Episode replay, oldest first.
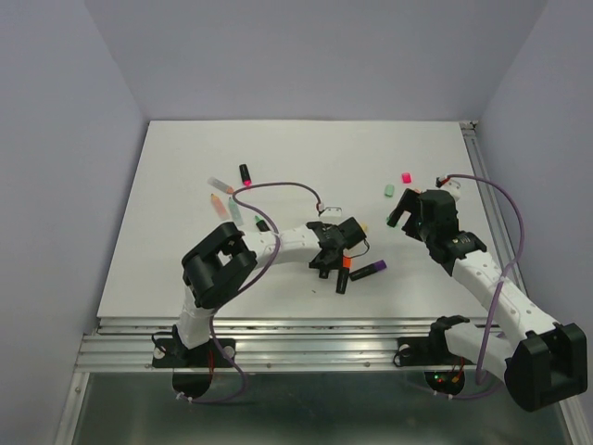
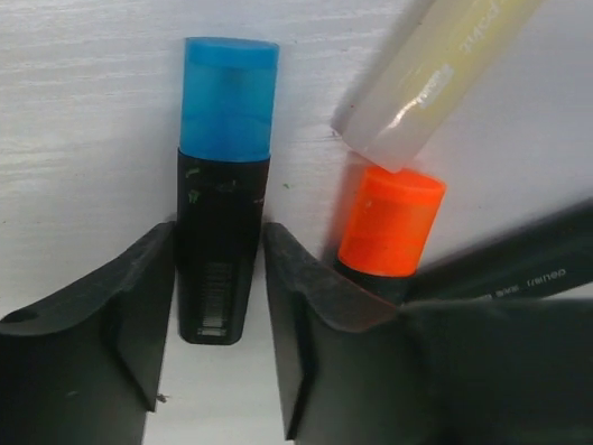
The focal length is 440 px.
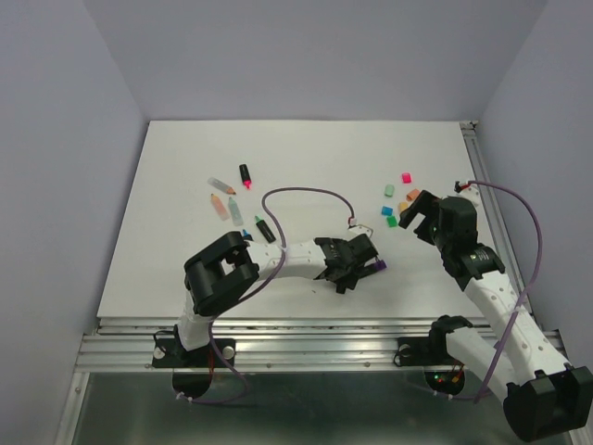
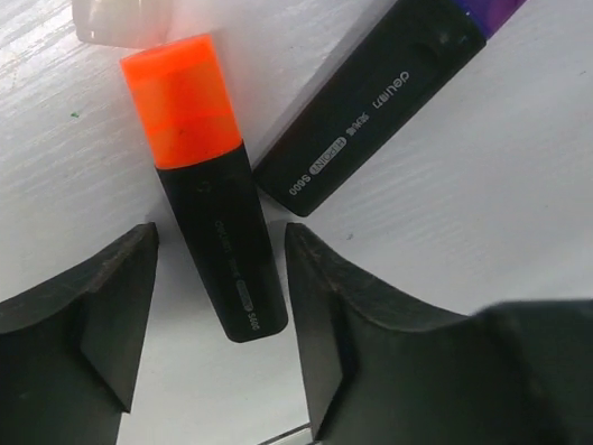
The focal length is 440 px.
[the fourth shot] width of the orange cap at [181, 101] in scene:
2.6 centimetres
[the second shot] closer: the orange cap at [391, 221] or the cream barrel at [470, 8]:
the cream barrel
